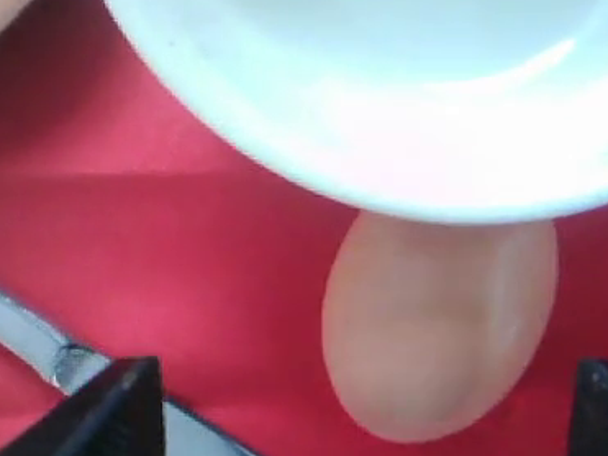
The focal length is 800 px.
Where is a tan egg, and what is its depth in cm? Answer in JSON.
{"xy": [438, 310], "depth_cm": 14.4}
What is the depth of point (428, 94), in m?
0.162
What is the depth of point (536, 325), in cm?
15.1
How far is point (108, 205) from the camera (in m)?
0.177
